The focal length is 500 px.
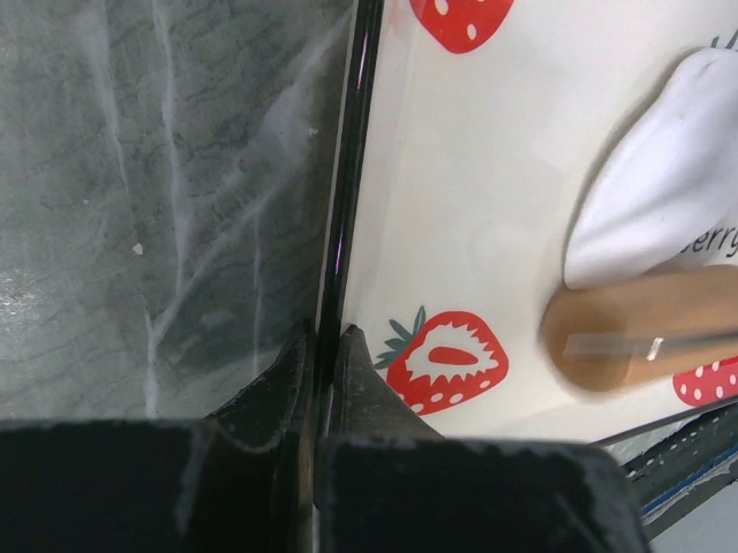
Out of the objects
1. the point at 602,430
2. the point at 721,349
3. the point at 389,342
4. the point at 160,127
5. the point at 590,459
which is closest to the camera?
the point at 590,459

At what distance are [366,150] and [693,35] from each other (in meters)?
0.13

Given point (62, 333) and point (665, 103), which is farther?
point (665, 103)

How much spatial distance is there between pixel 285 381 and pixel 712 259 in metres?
0.23

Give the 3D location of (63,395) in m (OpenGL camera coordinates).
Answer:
(-0.080, -0.031, -0.127)

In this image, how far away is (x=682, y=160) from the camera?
190mm

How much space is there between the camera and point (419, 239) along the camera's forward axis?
6.10 inches

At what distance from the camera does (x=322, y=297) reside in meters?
0.14

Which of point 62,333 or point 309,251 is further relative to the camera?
point 309,251

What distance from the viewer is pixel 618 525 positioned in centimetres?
3.1

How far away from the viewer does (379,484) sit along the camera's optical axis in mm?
32

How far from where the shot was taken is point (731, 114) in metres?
0.19

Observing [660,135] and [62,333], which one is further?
[660,135]

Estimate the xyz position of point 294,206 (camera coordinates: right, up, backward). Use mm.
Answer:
(-20, 19, -134)

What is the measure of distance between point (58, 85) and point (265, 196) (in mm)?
51

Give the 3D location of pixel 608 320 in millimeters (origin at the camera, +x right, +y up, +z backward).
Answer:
(86, -16, -181)

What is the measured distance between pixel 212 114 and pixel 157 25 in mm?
21

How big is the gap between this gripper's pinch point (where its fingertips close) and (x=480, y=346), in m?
0.07

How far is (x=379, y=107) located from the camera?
0.425ft

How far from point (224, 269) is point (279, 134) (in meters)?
0.04

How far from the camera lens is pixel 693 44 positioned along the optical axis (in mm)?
173

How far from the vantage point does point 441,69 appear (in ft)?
0.43

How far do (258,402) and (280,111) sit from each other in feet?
0.23

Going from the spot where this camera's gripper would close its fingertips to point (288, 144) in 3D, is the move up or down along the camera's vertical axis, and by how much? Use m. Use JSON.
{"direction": "up", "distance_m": 0.052}

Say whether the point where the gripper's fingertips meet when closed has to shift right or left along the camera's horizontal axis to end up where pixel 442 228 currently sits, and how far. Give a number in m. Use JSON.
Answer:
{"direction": "right", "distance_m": 0.034}

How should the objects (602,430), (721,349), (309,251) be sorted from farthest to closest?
(602,430), (721,349), (309,251)

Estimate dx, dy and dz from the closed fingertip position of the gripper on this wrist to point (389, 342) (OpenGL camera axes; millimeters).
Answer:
(17, -4, -19)
